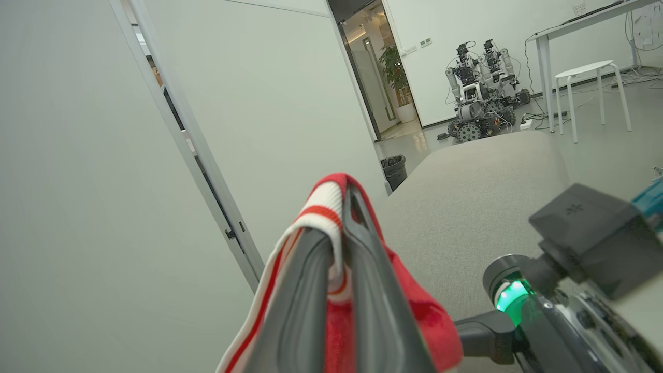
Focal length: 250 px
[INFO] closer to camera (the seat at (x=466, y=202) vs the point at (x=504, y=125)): The seat at (x=466, y=202)
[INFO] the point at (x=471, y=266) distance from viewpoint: 45 cm
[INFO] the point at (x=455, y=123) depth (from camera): 265 cm
